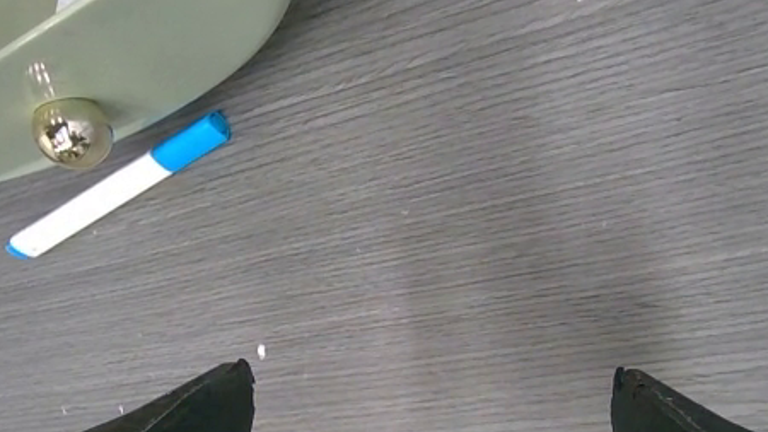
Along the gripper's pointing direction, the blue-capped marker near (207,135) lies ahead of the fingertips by 130 mm.
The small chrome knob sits 144 mm from the gripper's fingertips.
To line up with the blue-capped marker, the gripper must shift left.
